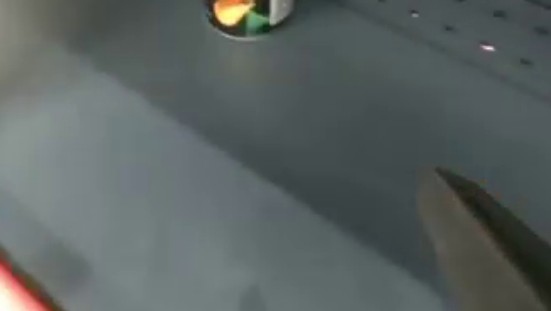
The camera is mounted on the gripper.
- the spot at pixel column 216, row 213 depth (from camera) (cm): 35.0
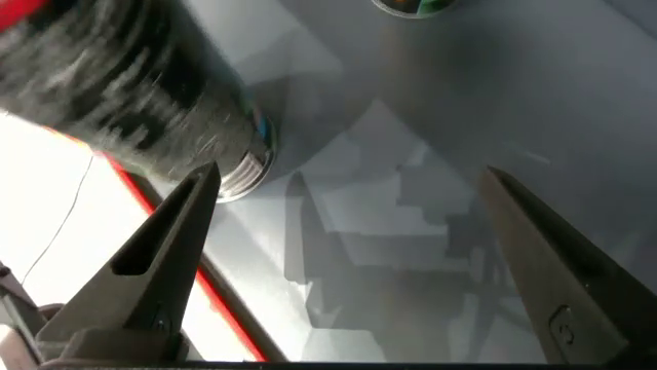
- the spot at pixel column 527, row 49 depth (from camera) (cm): 23.0
